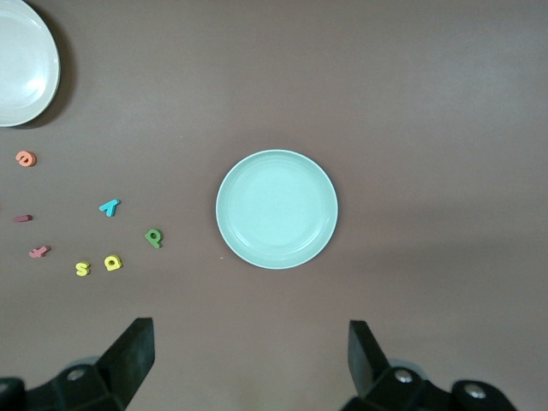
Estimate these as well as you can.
Before the grasp: does the round pale mint-green plate located at (276,197) fit within a 38 cm grip aperture?
Answer:
yep
Tell me the distance from the viewpoint to the round pale mint-green plate located at (276,197).
Answer:
Roughly 55.6 cm from the viewpoint.
